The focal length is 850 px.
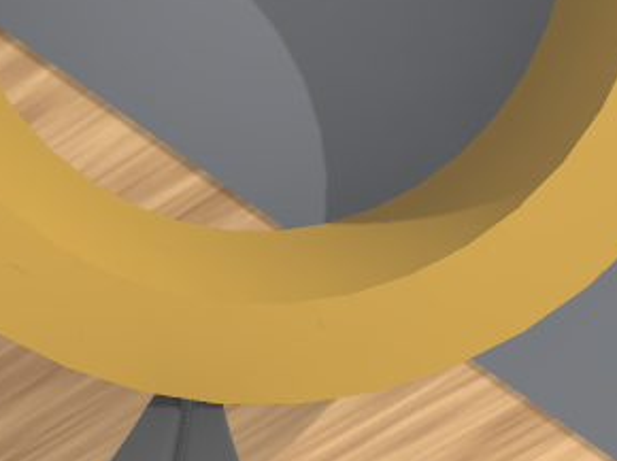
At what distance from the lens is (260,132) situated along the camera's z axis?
0.110 meters

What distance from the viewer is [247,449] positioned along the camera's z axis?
0.126m

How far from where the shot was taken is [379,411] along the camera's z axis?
126mm

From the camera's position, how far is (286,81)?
0.108 metres
